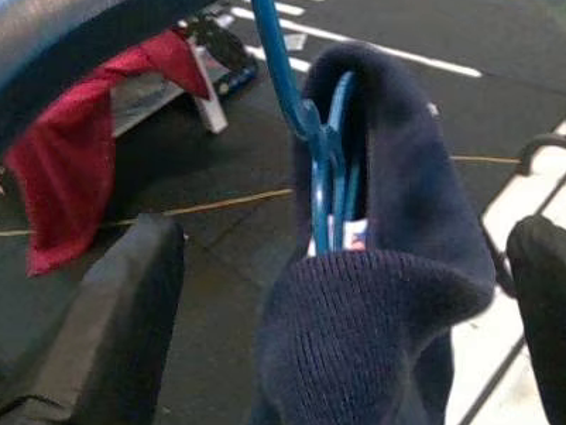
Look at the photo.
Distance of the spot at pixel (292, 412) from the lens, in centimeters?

Approx. 10.1 centimeters

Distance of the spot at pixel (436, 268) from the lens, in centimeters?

Approx. 11.8 centimeters

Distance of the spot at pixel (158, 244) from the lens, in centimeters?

Approx. 9.5 centimeters

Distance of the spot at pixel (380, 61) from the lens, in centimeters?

Approx. 19.9 centimeters

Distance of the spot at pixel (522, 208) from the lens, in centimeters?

Approx. 114.6 centimeters

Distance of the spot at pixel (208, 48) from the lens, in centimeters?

Approx. 114.8 centimeters

